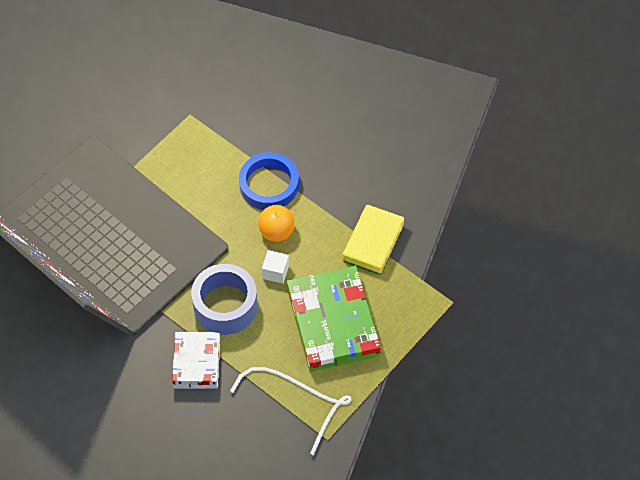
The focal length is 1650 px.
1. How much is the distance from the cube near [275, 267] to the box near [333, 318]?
~0.13 m
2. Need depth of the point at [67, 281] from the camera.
~2.54 m
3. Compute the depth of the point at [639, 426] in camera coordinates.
~3.36 m
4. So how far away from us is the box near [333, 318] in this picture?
~2.61 m
